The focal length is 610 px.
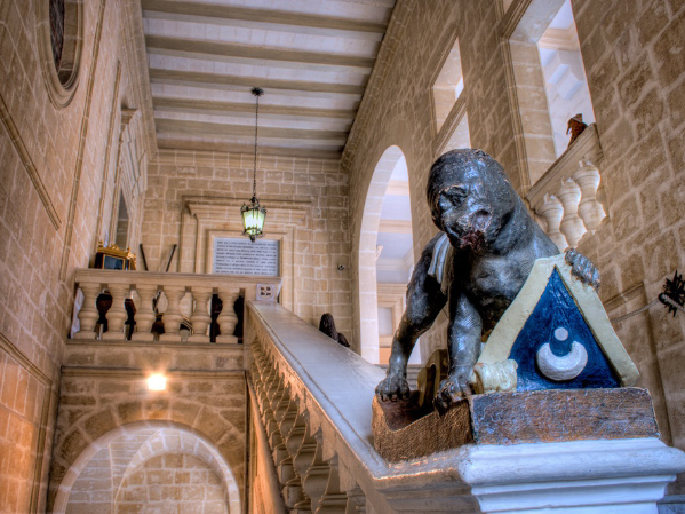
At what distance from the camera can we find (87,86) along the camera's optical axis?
229 inches

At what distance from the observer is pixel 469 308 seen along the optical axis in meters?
1.23

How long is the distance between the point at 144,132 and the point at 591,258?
328 inches

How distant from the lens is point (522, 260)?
3.87 ft

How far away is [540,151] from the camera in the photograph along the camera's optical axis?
4.94 meters

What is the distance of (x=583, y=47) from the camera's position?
159 inches

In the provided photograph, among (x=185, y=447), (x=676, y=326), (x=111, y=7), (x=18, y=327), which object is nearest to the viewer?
(x=676, y=326)

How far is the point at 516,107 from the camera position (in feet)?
16.7

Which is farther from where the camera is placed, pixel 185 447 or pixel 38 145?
pixel 185 447

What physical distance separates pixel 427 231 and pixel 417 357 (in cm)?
918

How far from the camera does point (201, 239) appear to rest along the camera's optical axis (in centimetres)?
1078

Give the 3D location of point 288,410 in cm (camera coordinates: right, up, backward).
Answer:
(-24, -68, -271)

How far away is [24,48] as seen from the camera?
3.88m

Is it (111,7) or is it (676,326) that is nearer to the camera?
(676,326)

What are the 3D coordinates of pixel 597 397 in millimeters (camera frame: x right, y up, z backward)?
(364, -201, -866)

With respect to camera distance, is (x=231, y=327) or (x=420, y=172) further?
(x=420, y=172)

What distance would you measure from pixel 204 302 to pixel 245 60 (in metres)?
4.75

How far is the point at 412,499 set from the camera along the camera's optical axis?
1.05m

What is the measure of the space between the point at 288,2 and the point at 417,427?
8.03 m

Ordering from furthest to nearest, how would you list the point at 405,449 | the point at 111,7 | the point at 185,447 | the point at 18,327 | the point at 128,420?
the point at 185,447 → the point at 111,7 → the point at 128,420 → the point at 18,327 → the point at 405,449

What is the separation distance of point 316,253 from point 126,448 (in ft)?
15.0

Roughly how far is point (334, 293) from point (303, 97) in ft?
11.3

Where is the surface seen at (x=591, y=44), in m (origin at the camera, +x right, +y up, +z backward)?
(1.62, 1.38, -3.94)
